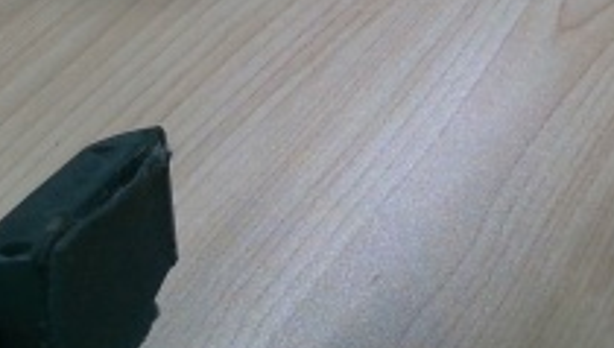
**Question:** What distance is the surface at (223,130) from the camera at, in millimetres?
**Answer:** Somewhere near 161 millimetres.

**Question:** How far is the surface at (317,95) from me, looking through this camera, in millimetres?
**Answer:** Its depth is about 162 millimetres.

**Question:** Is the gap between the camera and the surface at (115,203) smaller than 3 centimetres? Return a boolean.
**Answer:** false

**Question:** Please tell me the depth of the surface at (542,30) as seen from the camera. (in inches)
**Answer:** About 6.3 inches.

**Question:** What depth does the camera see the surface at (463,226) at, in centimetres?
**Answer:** The surface at (463,226) sits about 13.3 centimetres away.

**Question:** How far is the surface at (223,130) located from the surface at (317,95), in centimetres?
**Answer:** Somewhere around 2.5 centimetres.

